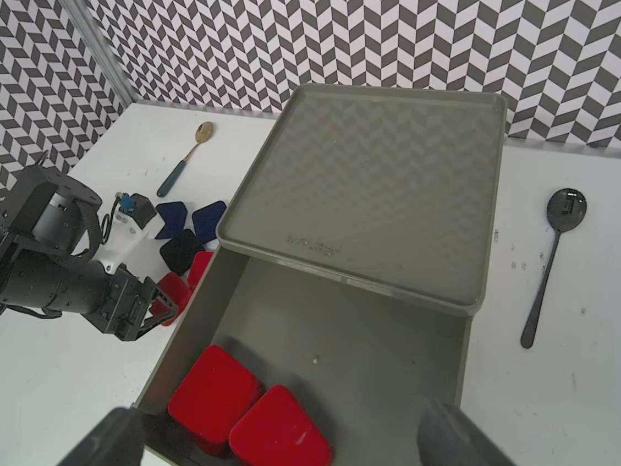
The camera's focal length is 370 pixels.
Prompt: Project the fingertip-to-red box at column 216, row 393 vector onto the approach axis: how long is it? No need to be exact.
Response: 122 millimeters.

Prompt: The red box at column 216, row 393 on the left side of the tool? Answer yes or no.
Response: Yes.

